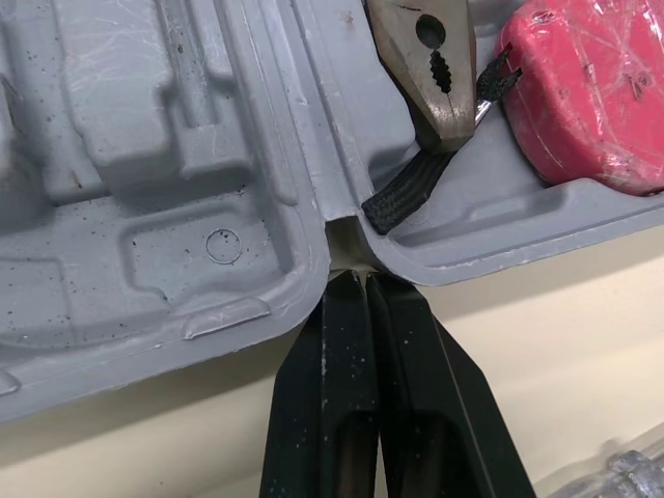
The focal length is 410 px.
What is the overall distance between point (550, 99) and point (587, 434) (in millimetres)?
82

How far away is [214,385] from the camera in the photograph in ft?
0.286

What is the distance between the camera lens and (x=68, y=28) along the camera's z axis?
7.9cm

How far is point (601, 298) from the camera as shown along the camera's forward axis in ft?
0.348

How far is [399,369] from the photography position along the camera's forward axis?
0.065 meters

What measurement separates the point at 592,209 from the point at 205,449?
9.9 cm

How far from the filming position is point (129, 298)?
0.268ft

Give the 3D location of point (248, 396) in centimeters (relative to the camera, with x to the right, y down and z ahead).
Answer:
(-1.8, 3.1, 8.7)

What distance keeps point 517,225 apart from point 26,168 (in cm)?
10.0

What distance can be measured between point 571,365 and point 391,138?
0.239 ft

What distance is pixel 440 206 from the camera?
100 millimetres

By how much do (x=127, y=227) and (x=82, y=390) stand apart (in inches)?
1.30

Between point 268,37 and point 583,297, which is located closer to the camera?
point 268,37

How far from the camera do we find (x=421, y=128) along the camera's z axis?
0.091 meters

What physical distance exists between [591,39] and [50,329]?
0.140 metres

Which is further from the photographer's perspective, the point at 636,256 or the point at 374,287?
the point at 636,256

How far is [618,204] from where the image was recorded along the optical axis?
9.3 centimetres

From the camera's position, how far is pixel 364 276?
99 mm

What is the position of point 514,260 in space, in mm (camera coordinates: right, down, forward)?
(38, 2, 84)

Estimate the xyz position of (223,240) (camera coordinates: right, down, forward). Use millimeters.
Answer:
(-23, -3, 86)

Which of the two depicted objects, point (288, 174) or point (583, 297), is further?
point (583, 297)
